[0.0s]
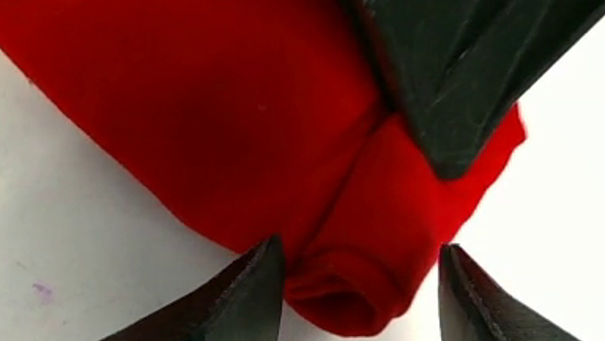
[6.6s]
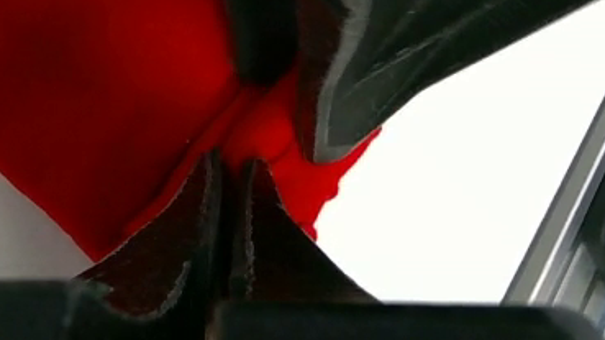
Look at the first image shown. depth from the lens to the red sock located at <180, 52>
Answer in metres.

About 0.151 m from the camera.

